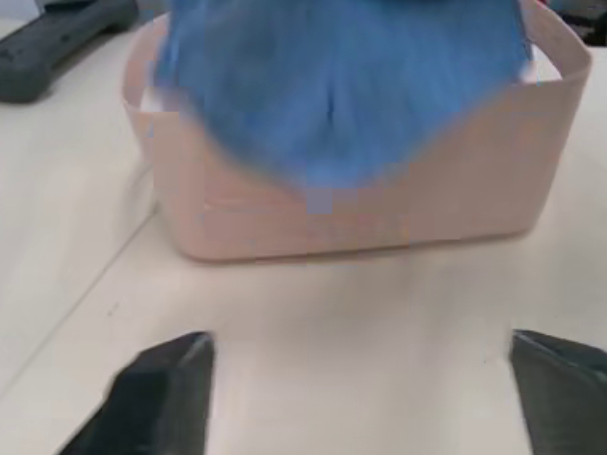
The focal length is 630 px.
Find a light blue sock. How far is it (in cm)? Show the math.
Position in the image: (318, 79)
Edge pixels: (163, 47), (526, 47)
Span in the image = 526 - 163 = 363 px
Physical span ≈ 12.9 cm
Distance from the camera = focal length · physical span / span in the image = 630 · 12.9 / 363 = 22.4 cm
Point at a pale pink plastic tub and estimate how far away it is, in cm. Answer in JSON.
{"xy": [237, 203], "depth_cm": 31.6}
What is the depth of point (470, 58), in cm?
22.2
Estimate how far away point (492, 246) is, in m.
0.36
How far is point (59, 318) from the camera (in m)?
0.35
